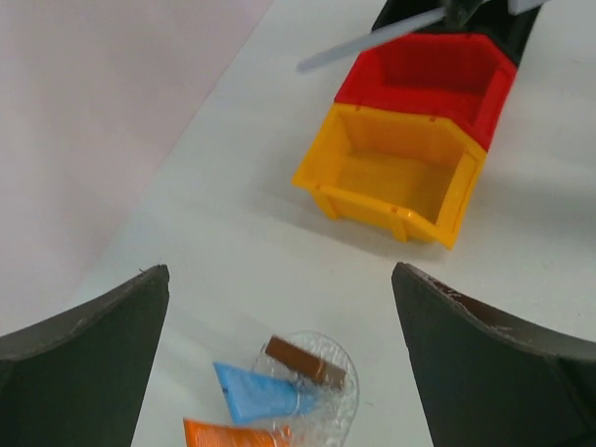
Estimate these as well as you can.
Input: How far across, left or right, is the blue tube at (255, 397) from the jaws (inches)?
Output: left: 0.8 in
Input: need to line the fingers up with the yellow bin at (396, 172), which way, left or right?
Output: right
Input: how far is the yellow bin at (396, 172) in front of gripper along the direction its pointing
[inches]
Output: approximately 10.3 in
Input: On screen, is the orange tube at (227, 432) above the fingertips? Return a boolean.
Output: false
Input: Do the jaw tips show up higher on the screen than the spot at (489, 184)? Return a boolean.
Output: false
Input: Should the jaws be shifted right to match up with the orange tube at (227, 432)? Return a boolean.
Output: false
